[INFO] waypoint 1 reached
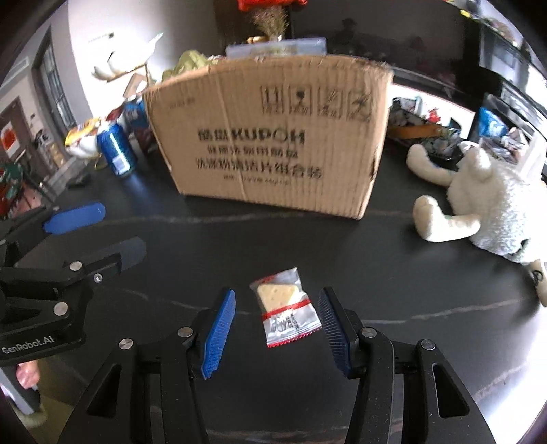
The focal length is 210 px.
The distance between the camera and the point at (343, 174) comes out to 7 inches.
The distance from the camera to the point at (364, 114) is 5 inches.
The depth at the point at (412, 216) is 8 inches.
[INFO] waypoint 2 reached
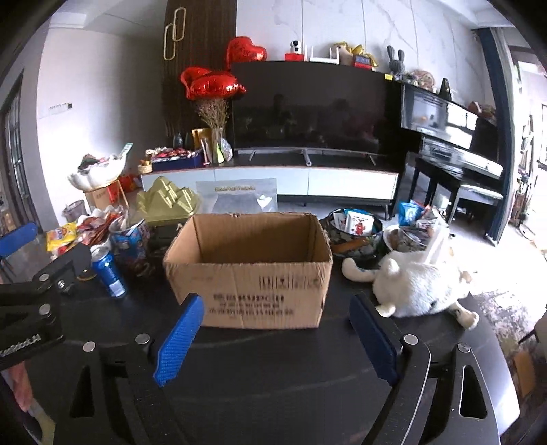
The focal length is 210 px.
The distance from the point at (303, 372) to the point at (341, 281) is 9 inches.
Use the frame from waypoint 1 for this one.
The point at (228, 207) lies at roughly 10 inches from the camera.
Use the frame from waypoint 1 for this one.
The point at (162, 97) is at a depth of 6 inches.
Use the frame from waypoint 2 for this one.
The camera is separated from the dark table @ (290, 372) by 11 inches.
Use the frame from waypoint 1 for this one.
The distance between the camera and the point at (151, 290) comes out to 7 inches.
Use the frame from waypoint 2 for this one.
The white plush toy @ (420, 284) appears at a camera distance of 12 inches.
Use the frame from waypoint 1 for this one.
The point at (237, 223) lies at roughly 9 inches from the camera.
